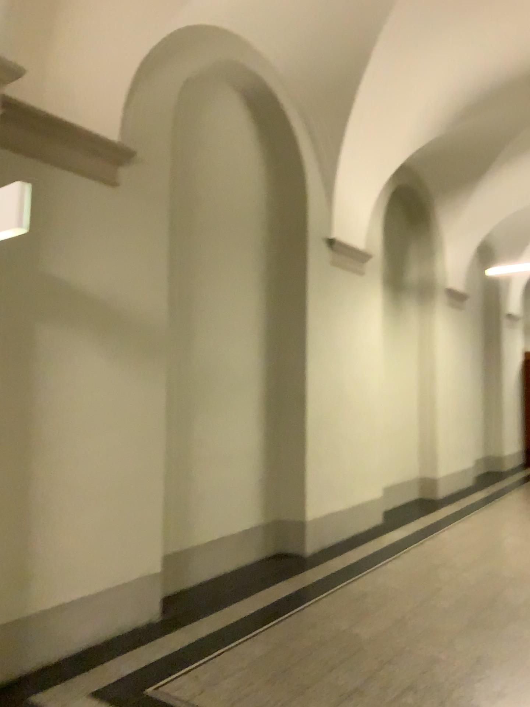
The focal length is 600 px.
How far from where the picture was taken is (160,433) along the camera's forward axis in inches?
160

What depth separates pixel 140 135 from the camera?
13.0 ft

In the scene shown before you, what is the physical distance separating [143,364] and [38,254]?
100 cm

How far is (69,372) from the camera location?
3.45 m

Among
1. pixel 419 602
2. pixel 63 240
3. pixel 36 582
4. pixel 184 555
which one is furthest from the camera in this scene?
pixel 184 555

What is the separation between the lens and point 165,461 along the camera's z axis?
4.43m

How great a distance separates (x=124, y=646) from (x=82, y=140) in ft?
9.80

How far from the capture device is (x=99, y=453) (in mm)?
3617

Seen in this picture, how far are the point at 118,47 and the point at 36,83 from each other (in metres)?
0.71

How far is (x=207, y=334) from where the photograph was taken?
4852mm

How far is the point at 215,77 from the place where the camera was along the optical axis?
194 inches

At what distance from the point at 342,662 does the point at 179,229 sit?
322 cm

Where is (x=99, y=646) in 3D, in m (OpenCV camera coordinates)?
(-0.98, 1.73, 3.49)

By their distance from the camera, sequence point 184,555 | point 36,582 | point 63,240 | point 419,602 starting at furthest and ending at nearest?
1. point 184,555
2. point 419,602
3. point 63,240
4. point 36,582

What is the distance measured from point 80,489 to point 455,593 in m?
2.85

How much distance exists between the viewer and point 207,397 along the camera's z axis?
4.84 meters

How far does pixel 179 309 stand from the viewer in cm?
466

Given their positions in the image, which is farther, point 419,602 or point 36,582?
point 419,602

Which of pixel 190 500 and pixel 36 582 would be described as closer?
pixel 36 582

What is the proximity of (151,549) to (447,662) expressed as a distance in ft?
6.29

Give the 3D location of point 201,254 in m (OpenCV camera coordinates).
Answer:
(-0.52, -0.79, 4.81)

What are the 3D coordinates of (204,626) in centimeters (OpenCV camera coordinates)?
(-39, 174, 376)
